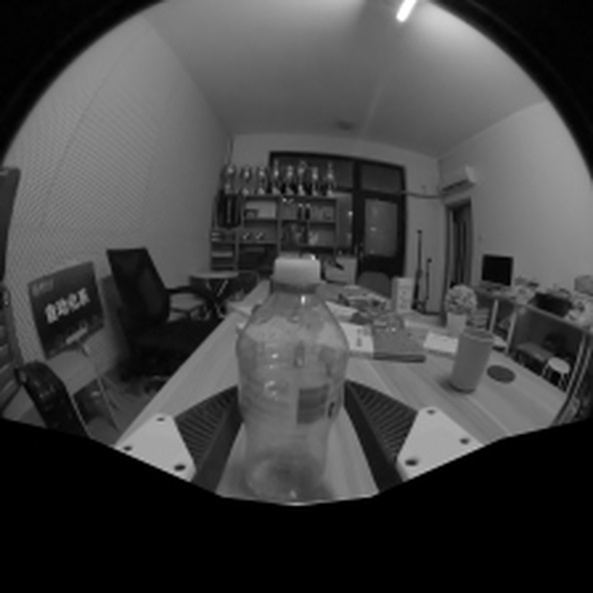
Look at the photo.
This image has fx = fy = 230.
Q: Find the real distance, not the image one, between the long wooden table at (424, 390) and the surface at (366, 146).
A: Approximately 409 centimetres.
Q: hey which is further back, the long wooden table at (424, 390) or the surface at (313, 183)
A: The surface at (313, 183).
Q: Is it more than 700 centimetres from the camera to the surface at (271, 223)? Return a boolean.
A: False
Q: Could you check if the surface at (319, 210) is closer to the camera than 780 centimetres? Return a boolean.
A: True
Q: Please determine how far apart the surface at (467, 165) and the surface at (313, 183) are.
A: Approximately 256 centimetres.
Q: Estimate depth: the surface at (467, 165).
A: Approximately 237 centimetres.
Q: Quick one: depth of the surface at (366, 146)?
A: Approximately 325 centimetres.
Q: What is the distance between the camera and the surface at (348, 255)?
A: Approximately 363 centimetres.
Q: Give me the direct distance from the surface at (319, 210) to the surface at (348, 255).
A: Approximately 86 centimetres.
